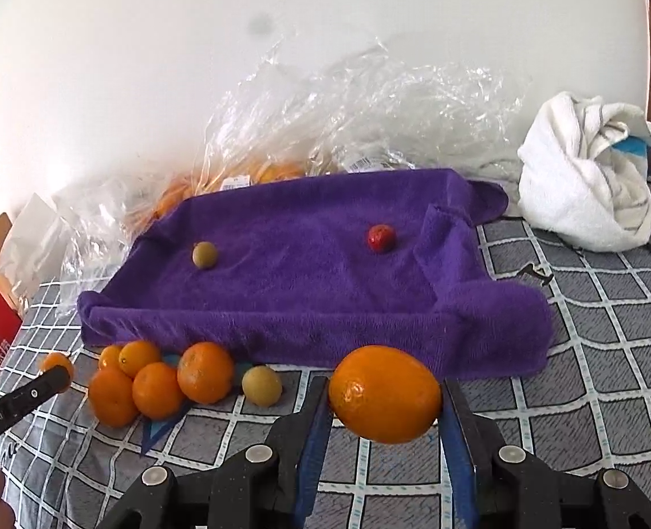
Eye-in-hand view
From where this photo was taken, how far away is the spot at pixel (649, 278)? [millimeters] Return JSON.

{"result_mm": 190}

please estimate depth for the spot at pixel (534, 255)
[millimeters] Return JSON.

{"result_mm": 238}

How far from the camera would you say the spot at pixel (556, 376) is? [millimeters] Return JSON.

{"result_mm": 161}

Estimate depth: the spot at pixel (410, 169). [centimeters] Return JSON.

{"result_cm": 34.3}

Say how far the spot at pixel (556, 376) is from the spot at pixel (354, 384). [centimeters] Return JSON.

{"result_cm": 13.6}

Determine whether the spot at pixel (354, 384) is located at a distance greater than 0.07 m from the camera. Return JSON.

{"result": true}

